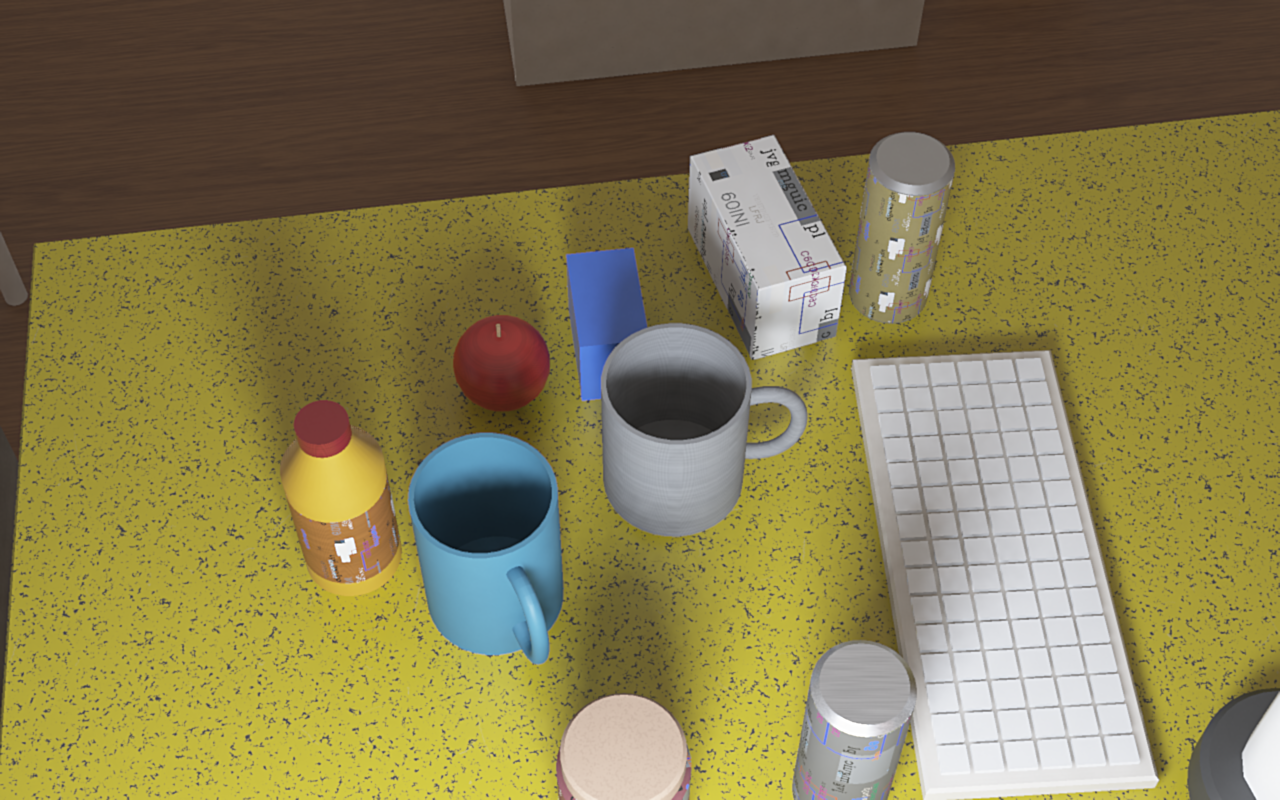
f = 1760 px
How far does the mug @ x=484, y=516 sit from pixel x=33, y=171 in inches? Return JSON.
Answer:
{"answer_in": 61.2}
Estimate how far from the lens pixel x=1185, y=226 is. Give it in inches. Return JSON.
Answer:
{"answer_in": 48.5}
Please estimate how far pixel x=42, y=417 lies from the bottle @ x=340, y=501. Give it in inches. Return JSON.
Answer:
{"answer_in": 10.7}
